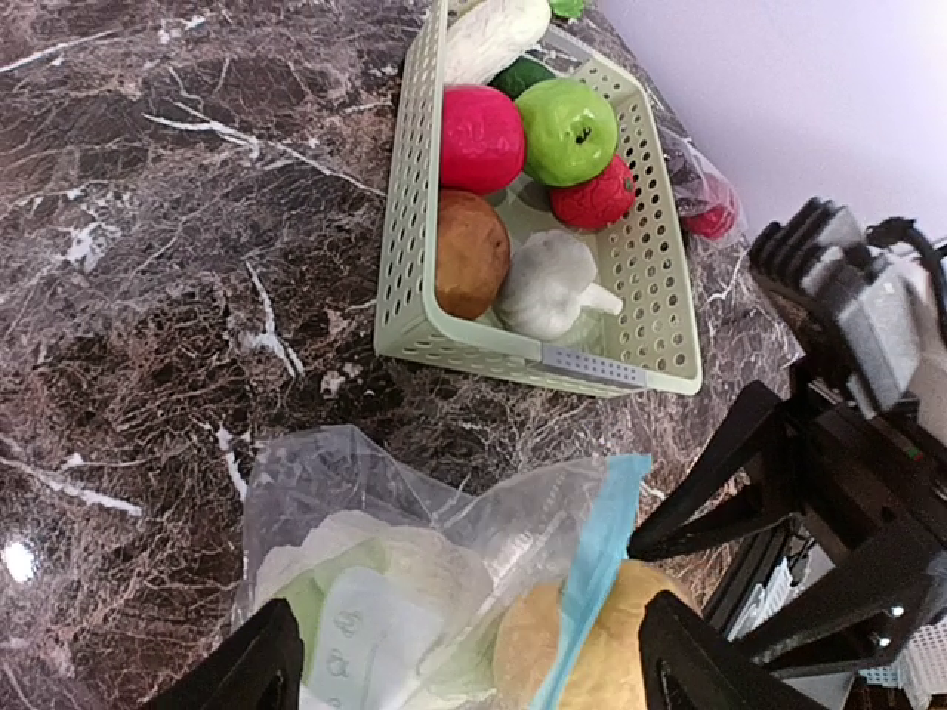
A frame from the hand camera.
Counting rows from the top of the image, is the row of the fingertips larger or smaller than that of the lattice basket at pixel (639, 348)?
larger
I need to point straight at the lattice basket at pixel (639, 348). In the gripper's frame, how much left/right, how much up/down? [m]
right 0.128 m and down 0.053 m
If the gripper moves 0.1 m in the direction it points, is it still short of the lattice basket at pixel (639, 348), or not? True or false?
true
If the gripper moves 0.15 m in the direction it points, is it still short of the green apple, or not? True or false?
true
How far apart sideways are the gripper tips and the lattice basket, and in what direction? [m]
right 0.128 m
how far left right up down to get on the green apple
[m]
right 0.067 m and up 0.102 m
